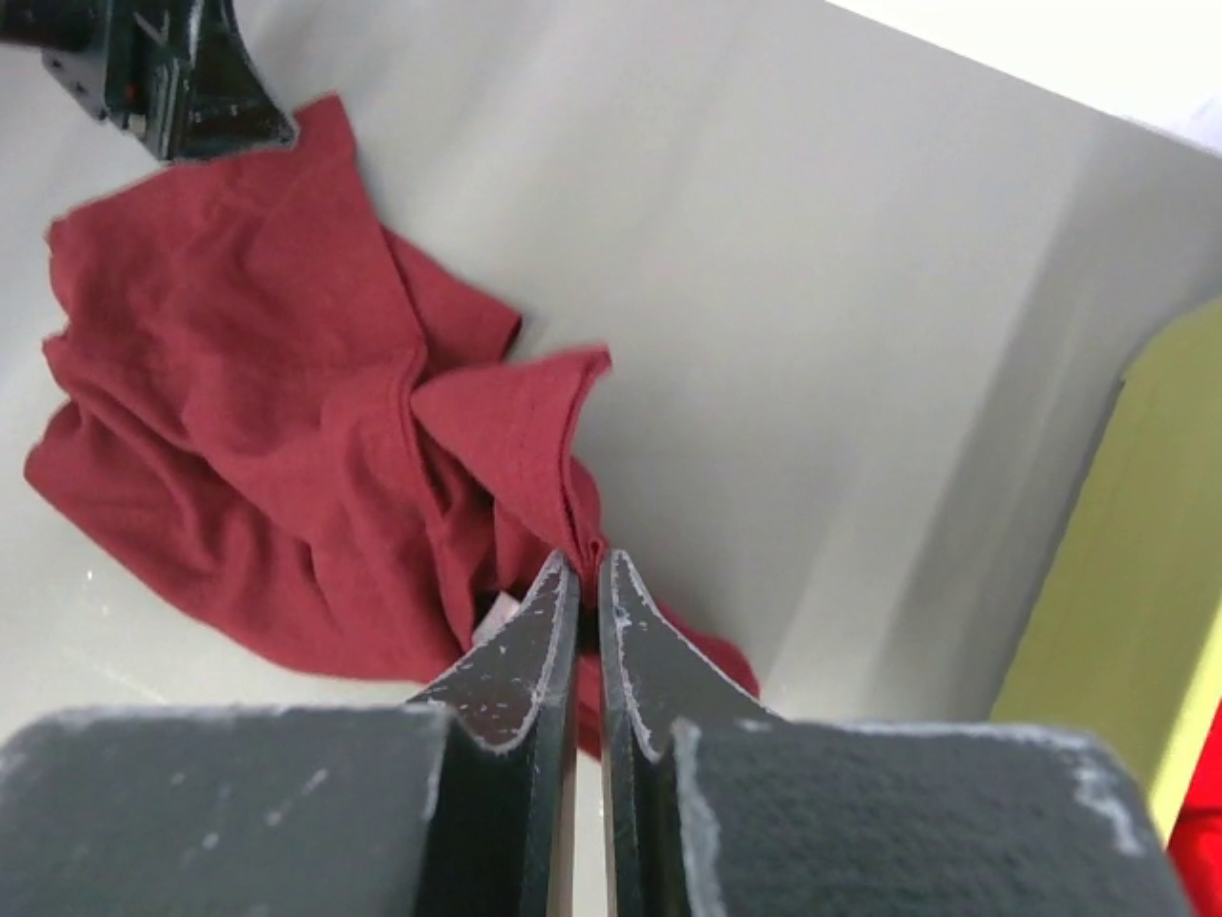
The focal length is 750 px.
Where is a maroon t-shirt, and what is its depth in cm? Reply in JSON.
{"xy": [231, 423], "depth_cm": 35.0}
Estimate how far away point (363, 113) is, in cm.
43.0
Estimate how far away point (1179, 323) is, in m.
0.375
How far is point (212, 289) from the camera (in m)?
0.404
